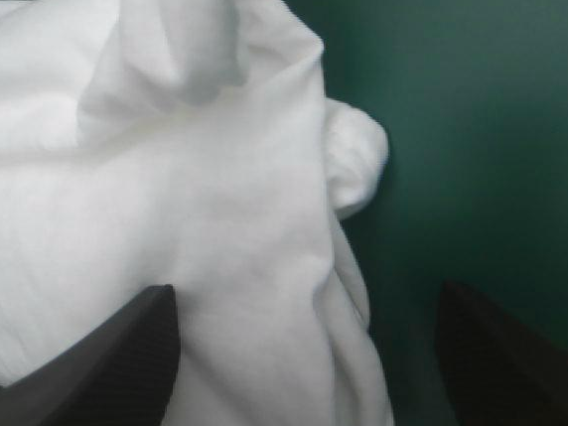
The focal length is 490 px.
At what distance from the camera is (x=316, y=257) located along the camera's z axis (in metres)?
0.114

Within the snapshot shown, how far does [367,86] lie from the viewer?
132mm

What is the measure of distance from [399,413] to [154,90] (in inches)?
4.31

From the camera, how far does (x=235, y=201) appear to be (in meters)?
0.116

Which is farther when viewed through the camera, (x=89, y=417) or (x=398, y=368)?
(x=398, y=368)

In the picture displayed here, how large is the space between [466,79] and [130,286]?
9.7cm

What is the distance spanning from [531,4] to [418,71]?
0.029 metres

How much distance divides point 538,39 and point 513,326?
6.7 cm

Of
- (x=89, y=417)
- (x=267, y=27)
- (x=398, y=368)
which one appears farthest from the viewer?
(x=398, y=368)

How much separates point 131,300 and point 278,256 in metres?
0.037

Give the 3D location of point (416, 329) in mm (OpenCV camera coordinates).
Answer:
(37, 32, 136)

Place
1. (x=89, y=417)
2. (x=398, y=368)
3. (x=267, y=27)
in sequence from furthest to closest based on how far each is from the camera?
(x=398, y=368) → (x=267, y=27) → (x=89, y=417)

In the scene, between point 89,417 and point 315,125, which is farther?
point 315,125

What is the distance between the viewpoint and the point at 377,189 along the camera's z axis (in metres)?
0.135

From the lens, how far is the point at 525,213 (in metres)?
0.120

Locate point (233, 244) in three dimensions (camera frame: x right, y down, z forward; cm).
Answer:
(-1.2, 0.8, 11.8)

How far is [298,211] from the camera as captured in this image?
0.373 feet

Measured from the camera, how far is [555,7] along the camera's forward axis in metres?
0.111

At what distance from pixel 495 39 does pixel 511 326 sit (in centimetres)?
6.8

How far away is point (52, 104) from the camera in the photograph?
4.92 inches

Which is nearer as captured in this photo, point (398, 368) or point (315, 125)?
point (315, 125)

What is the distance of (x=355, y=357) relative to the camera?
121mm

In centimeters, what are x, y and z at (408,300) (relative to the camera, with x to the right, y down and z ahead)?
(3.4, 2.4, 13.6)
